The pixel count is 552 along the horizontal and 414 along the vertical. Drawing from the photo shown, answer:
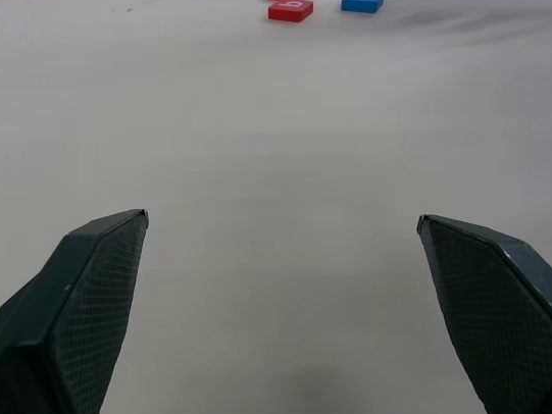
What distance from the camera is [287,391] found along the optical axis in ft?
0.29

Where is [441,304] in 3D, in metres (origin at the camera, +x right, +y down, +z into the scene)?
(0.038, 0.023, 0.094)

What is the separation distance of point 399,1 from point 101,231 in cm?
38.4

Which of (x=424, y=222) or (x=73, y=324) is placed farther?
(x=424, y=222)

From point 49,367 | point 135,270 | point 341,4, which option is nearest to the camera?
point 49,367

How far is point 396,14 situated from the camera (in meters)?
0.34

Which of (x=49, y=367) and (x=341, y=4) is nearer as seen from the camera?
(x=49, y=367)

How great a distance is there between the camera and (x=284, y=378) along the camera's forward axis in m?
0.09

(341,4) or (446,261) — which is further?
(341,4)

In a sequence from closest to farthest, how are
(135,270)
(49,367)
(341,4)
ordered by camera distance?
(49,367) → (135,270) → (341,4)

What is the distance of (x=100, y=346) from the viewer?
0.227ft

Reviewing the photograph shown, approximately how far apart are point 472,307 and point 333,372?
3.4cm

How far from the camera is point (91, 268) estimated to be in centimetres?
6.6

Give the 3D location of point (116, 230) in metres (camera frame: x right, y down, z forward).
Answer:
(-0.032, 0.005, 0.078)

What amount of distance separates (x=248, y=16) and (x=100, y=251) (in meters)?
0.34

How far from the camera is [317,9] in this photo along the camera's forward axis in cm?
36.7

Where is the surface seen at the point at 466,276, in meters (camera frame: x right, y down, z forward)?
(0.038, 0.014, 0.083)

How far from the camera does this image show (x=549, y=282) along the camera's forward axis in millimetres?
68

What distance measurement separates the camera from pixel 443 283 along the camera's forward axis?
93mm

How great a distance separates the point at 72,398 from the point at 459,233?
78 mm

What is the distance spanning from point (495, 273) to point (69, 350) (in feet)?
0.24

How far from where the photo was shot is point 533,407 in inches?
2.52
